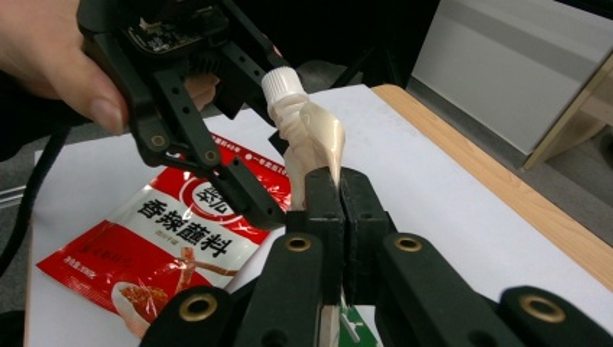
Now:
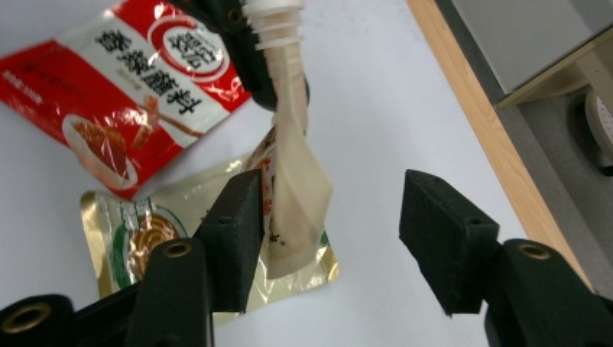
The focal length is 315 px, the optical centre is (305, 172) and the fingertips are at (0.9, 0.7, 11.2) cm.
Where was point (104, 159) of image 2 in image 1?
[149, 318]
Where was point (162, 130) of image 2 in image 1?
[200, 277]
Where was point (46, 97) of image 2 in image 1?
[99, 271]
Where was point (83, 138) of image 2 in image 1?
[130, 301]
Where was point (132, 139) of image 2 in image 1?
[173, 292]
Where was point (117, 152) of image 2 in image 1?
[160, 308]
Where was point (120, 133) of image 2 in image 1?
[162, 289]
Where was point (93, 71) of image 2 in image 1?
[137, 238]
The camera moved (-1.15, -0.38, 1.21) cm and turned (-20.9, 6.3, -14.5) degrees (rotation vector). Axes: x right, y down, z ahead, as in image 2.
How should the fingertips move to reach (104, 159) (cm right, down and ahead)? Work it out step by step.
In image 1: (149, 318)
Lens distortion: small
Corrected for the turn = (149, 318) rotated by (20.9, -6.3, 14.5) degrees = (99, 154)
Disparity in x = 99 − 104 = -5 px, too small to triangulate
Depth by eye ≈ 24.5 cm
Right of the camera ≈ -15.8 cm
Down from the camera ≈ -1.0 cm
From the fingertips = (right, down, depth) − fingertips = (-15.8, -1.0, 24.5) − (0.9, 0.7, 11.2) = (-16.7, -1.7, 13.3) cm
Would closing now pinch that exact spot? no
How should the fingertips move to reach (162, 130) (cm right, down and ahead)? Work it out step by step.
In image 1: (200, 277)
Lens distortion: small
Corrected for the turn = (200, 277) rotated by (20.9, -6.3, 14.5) degrees = (156, 128)
Disparity in x = 156 − 162 = -6 px, too small to triangulate
Depth by eye ≈ 26.6 cm
Right of the camera = (x − centre x) × depth / focal length = (162 − 305) × 26.6 / 315 = -12.1 cm
Down from the camera = (y − centre y) × depth / focal length = (130 − 172) × 26.6 / 315 = -3.5 cm
From the fingertips = (right, down, depth) − fingertips = (-12.1, -3.5, 26.6) − (0.9, 0.7, 11.2) = (-13.0, -4.2, 15.4) cm
Would closing now pinch that exact spot? no
